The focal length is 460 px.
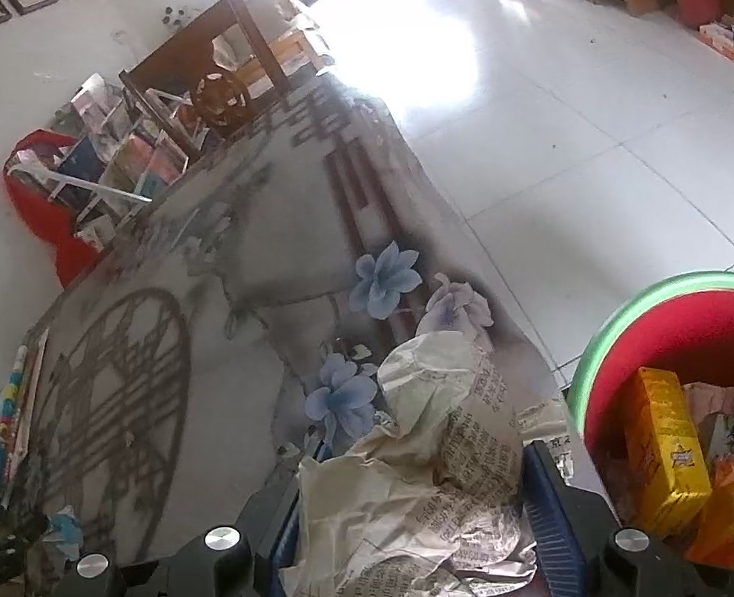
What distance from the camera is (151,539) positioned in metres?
0.30

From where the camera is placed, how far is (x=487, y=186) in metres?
1.46

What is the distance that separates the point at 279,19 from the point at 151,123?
5.868 ft

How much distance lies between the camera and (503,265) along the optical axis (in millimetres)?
1244

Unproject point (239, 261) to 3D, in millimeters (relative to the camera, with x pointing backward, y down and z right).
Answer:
(-442, -38, -127)

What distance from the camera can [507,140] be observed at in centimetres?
156.2

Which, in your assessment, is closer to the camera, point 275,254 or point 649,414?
point 649,414

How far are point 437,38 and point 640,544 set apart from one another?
9.642 feet

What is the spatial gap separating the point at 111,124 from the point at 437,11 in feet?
7.99

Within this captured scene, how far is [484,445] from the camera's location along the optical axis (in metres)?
0.10

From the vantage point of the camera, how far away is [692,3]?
132.5cm

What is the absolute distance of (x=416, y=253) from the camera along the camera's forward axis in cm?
32.0

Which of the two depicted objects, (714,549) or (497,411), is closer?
(497,411)

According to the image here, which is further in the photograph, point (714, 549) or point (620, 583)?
point (714, 549)

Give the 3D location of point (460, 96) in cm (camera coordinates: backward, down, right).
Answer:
(-191.0, -92.7, 39.6)

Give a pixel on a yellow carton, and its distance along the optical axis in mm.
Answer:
(665, 448), 257 mm

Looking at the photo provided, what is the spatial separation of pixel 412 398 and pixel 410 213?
10.35 inches

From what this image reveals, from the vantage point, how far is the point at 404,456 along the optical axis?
3.83 inches
